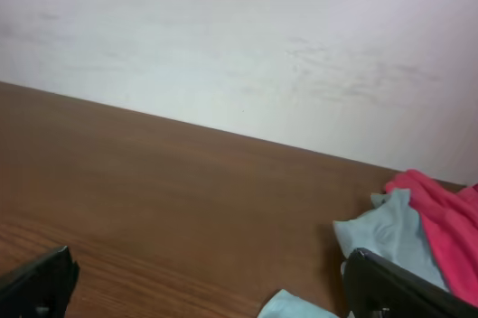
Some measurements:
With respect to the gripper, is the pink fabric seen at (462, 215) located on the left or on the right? Right
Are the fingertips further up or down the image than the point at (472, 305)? Up
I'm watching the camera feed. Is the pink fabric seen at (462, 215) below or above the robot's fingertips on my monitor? Above
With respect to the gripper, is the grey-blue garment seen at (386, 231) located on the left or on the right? Right
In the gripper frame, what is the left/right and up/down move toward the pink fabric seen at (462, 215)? 13.1 inches right, then 6.4 inches down
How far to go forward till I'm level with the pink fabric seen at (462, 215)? 9.7 inches
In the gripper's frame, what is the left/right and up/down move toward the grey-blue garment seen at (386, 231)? 8.4 inches right, then 6.4 inches down
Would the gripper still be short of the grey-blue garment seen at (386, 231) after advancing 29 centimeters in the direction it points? No
